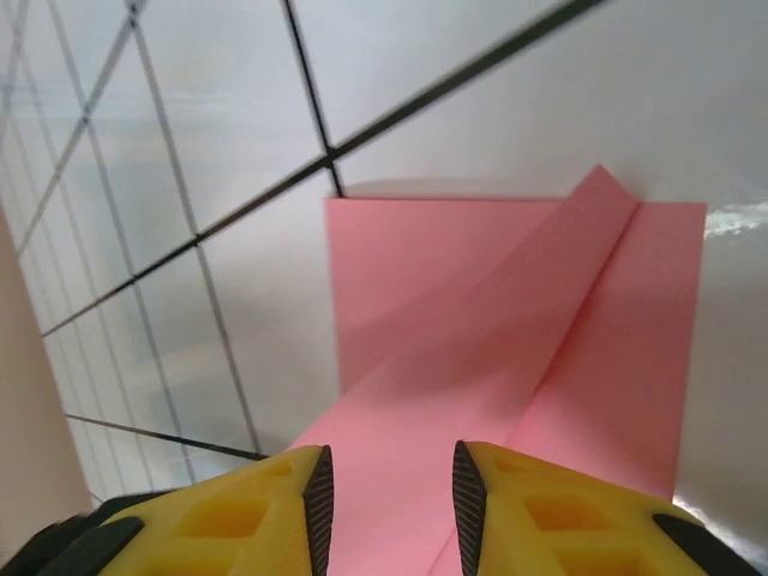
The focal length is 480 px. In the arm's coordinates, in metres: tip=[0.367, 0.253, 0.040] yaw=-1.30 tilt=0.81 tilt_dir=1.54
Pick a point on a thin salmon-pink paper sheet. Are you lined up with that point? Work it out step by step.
Thin salmon-pink paper sheet: pixel (473, 305)
Going straight down, the gripper lands at: (484, 411)
Gap right in the picture ≈ -0.004 m
Gap up in the picture ≈ 0.026 m
Picture right, in the arm's axes = (cos(yaw), sin(yaw)) = (cos(-1.30), sin(-1.30)) = (0.267, -0.964)
Picture up, in the arm's axes = (-sin(yaw), cos(yaw)) = (0.964, 0.267)
Move = gap right × picture right + gap up × picture up = -0.004 × (0.267, -0.964) + 0.026 × (0.964, 0.267) = (0.024, 0.011) m
New position = tip + move = (0.367, 0.253) + (0.024, 0.011) = (0.391, 0.264) m
Distance to move = √(0.024² + 0.011²) = 0.026 m
Lined up (within 0.02 m)? 0.026 ≥ 0.02, so no
